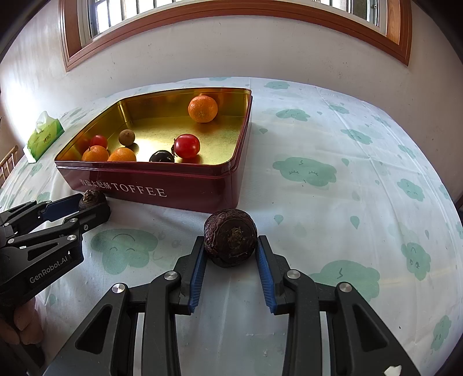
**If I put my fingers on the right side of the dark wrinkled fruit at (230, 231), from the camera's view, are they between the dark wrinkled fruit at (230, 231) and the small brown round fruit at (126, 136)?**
No

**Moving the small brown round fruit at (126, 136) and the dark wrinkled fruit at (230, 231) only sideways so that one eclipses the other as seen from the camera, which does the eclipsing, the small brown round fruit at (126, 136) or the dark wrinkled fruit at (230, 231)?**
The dark wrinkled fruit

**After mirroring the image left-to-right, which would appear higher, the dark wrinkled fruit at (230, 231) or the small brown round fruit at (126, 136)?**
The small brown round fruit

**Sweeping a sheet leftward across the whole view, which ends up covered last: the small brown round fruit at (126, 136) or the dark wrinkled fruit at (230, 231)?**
The small brown round fruit

